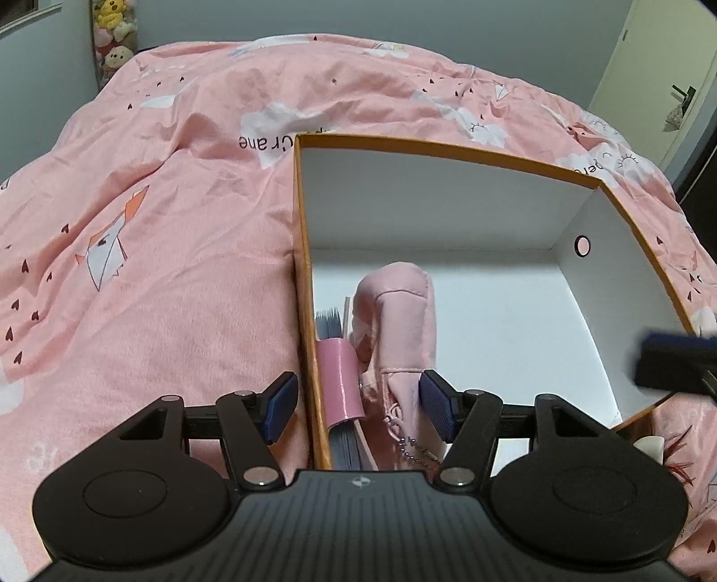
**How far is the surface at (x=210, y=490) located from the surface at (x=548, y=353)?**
11.9 in

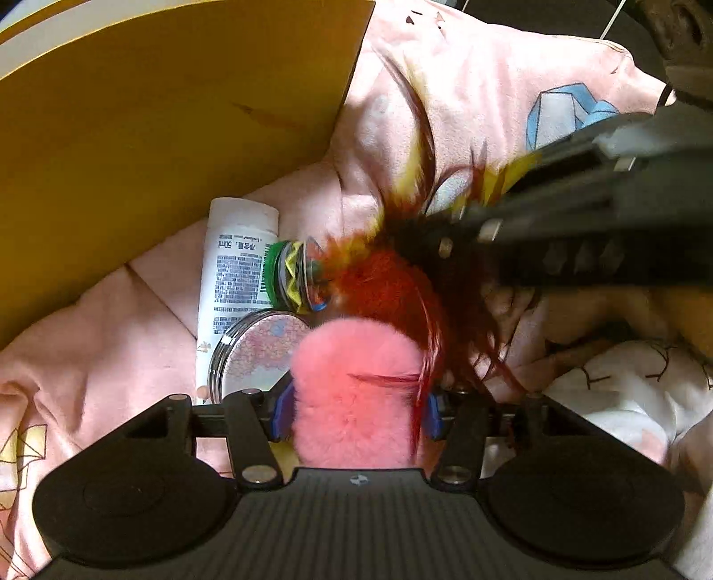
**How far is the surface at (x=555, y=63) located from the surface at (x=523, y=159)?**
3.5 in

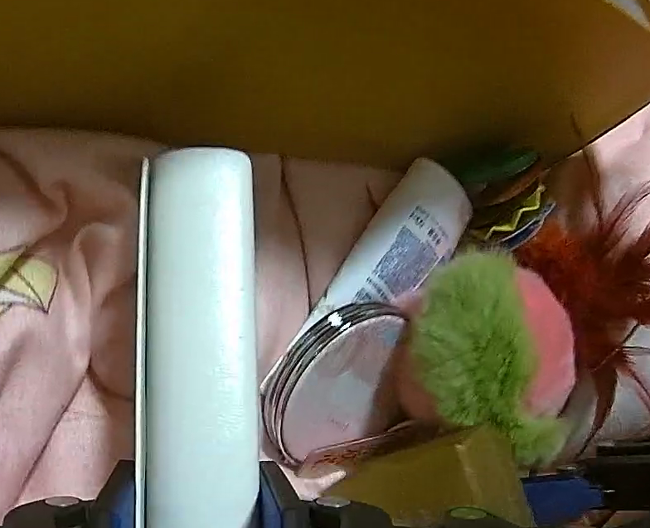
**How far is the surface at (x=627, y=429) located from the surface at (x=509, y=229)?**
4.2 in

